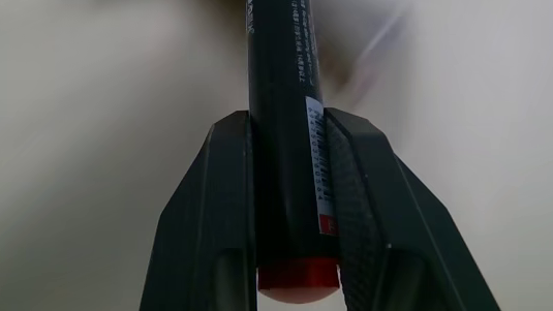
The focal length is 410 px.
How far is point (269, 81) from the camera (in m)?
0.093
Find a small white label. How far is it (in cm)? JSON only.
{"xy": [313, 106], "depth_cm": 9.0}
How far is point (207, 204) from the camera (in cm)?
6.3
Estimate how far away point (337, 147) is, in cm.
8.0
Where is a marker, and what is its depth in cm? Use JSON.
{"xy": [296, 217], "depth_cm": 7.5}
